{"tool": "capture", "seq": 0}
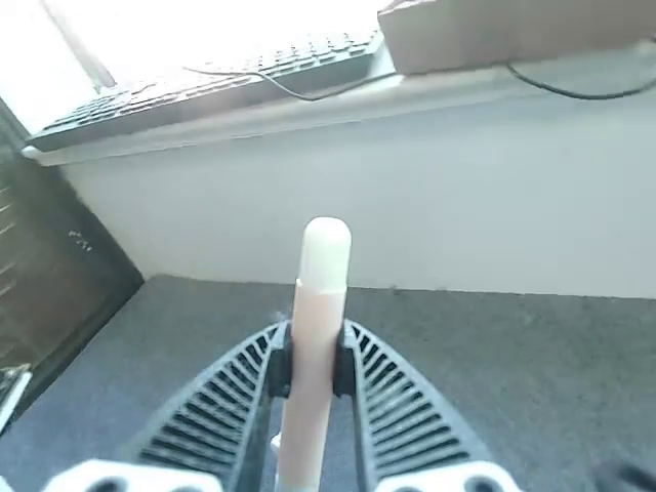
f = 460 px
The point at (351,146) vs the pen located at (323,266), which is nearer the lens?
The pen located at (323,266).
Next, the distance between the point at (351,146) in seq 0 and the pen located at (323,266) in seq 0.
About 363 mm.
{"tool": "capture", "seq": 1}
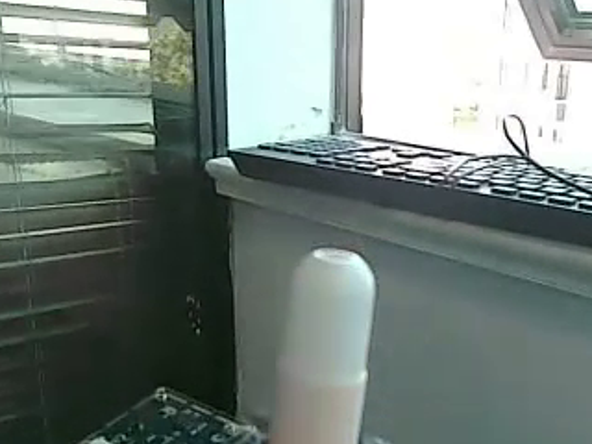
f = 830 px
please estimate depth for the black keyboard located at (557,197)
About 507 mm.
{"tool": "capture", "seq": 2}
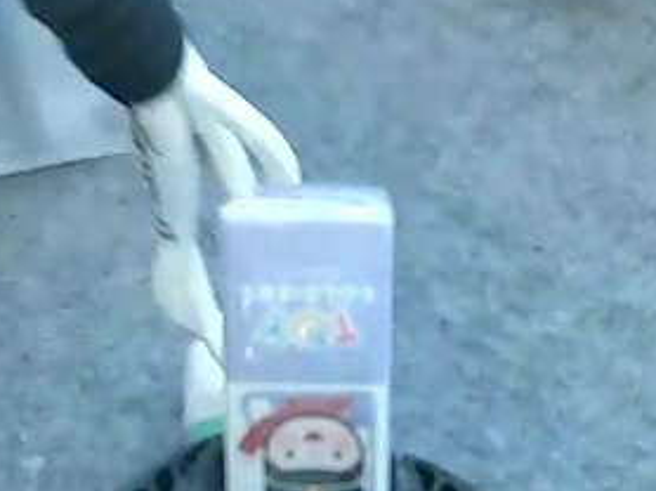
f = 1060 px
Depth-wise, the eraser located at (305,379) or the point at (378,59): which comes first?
The eraser located at (305,379).
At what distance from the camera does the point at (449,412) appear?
About 250 mm.
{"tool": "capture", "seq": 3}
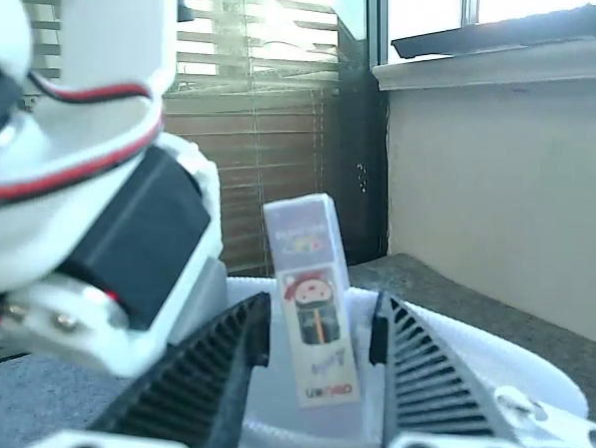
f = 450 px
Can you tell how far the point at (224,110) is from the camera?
About 571 mm.
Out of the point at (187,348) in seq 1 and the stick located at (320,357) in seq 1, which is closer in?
The stick located at (320,357) in seq 1.
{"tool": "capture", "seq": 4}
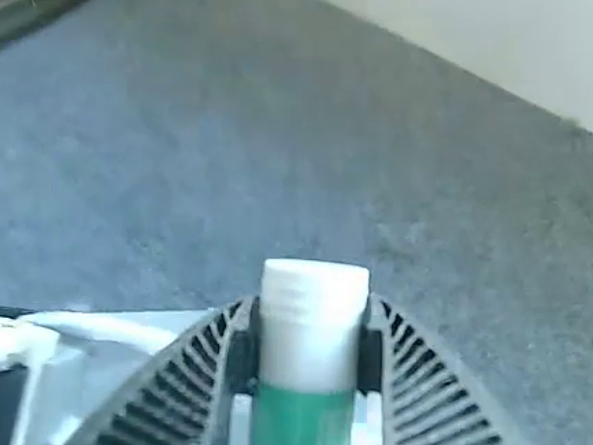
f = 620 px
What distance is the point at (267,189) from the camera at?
About 476 mm.
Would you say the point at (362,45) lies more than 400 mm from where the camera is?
Yes.
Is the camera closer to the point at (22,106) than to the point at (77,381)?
No.
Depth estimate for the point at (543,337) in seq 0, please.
About 471 mm.
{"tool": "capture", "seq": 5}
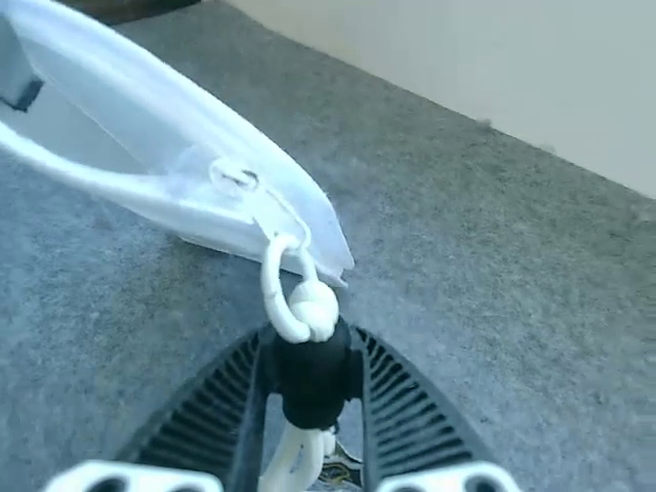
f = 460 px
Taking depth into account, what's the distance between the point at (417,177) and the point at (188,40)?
About 352 mm.
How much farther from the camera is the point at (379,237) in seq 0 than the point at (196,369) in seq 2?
280 mm.
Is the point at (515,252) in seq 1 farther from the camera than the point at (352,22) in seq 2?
Yes.
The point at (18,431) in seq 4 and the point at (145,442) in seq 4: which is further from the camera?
The point at (18,431) in seq 4.
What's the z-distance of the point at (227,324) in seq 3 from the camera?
About 108 mm.
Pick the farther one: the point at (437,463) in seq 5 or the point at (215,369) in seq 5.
The point at (215,369) in seq 5.
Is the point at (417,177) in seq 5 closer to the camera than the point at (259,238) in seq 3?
Yes.
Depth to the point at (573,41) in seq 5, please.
About 382 mm.
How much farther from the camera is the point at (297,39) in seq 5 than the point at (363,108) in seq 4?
85 mm.
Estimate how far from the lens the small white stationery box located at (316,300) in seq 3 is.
About 115 mm.
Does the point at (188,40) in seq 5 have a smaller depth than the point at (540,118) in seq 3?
No.
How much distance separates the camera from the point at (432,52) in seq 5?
About 476 mm.
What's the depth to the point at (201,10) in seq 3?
About 542 mm.
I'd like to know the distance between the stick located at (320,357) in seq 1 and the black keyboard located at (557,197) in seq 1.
About 425 mm.
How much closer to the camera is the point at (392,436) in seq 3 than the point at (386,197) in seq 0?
422 mm.
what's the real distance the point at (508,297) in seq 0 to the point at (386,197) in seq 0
About 181 mm.
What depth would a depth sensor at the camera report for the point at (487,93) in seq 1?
About 1023 mm.
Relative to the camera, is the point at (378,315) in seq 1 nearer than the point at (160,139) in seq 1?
Yes.
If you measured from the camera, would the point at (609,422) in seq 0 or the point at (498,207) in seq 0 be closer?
The point at (609,422) in seq 0.
